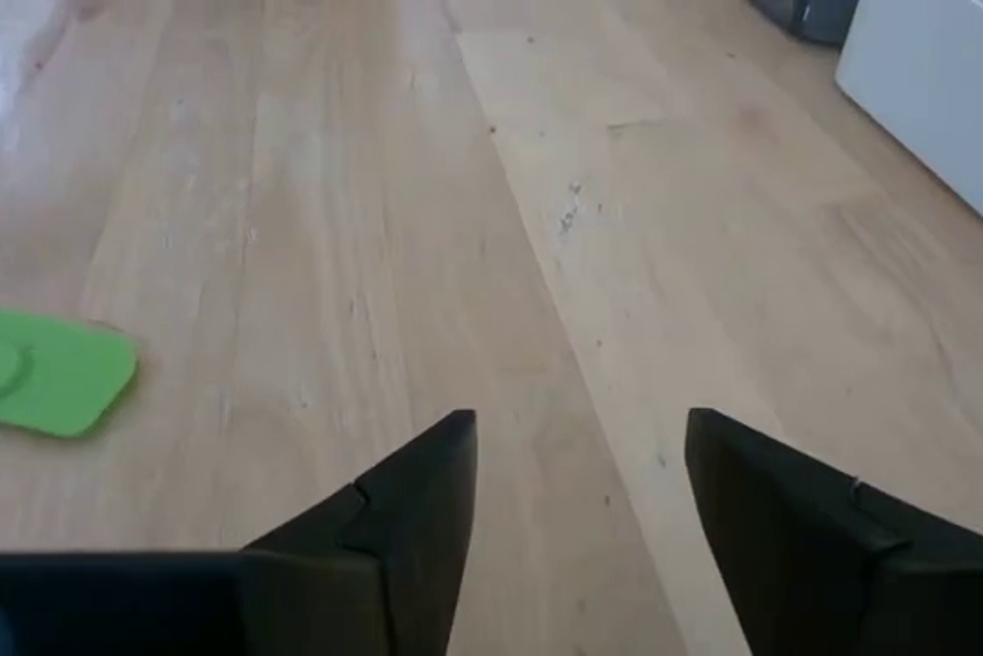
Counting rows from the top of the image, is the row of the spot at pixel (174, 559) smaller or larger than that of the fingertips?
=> The row number is larger for the spot at pixel (174, 559).
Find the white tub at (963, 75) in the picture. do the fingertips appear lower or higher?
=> In the picture, the fingertips appear lower than the white tub at (963, 75).
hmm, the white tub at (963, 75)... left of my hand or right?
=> right
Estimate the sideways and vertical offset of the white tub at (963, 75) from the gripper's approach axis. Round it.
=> It's 15 cm right and 7 cm up in the gripper's frame.
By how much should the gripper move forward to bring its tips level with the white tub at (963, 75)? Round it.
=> Roughly 14 cm ahead of the tips.
